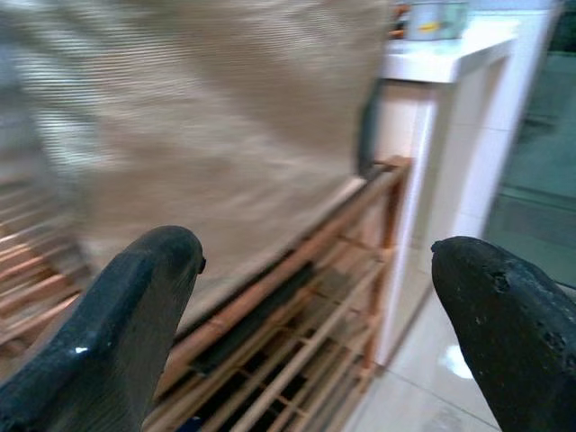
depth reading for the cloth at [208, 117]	0.274 metres
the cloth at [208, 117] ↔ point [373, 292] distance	0.627 metres
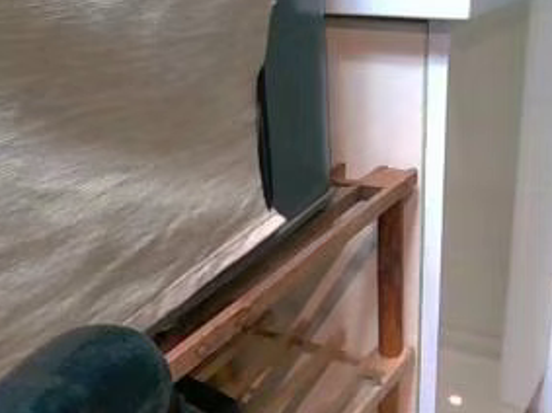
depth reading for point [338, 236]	0.574 metres
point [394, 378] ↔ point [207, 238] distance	0.359 metres
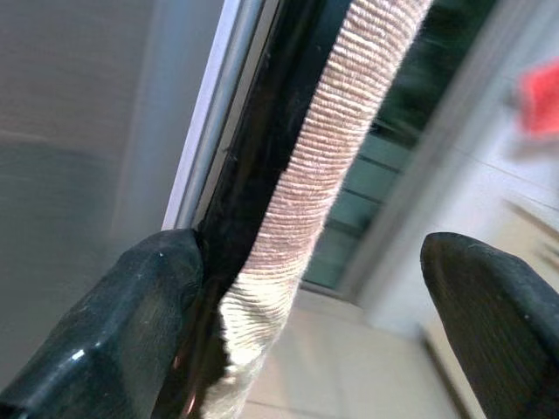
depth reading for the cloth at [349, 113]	0.076 metres
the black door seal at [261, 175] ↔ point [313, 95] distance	0.020 metres
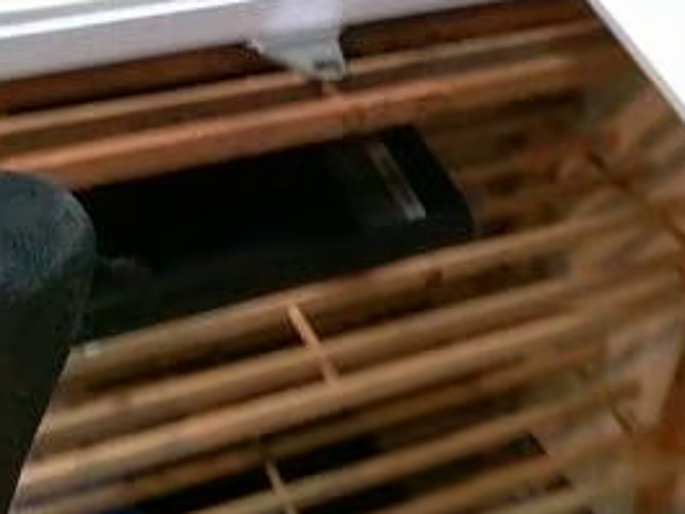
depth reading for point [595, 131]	0.693 metres
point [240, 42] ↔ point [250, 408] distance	0.193 metres
